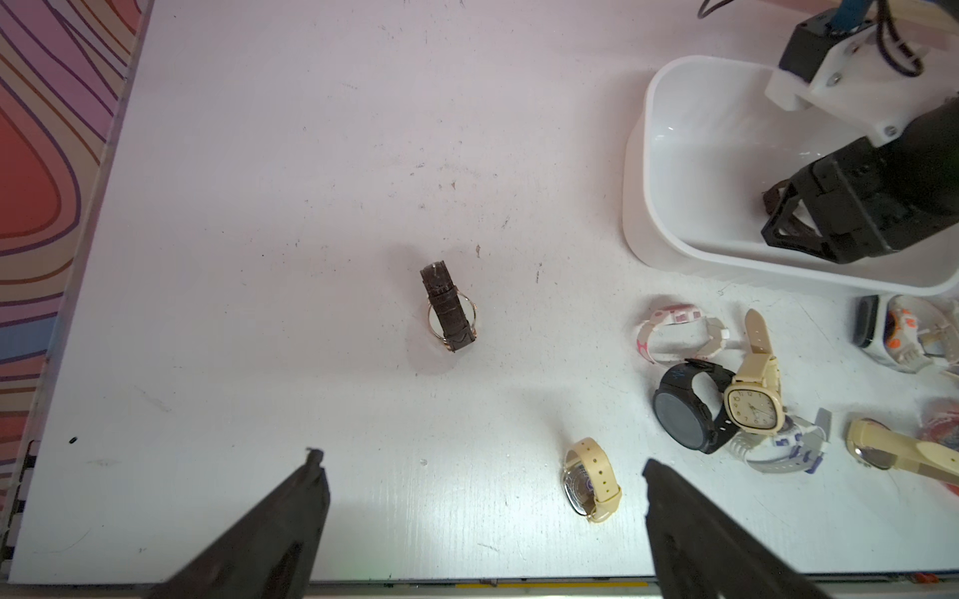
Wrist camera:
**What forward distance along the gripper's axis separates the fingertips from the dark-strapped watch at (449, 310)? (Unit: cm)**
13.6 centimeters

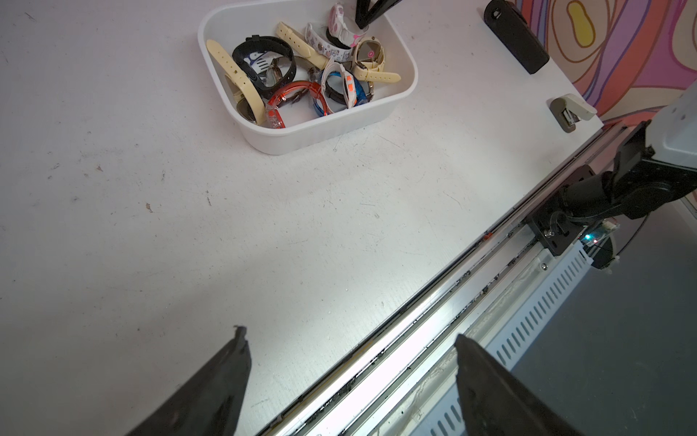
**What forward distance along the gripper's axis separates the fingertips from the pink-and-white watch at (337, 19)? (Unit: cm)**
32.8 centimeters

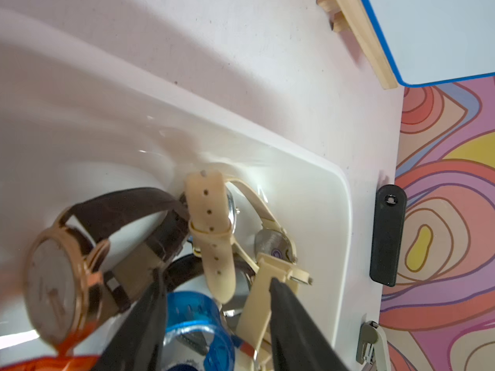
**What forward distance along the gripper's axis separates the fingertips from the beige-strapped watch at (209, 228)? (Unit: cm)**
1.6 centimeters

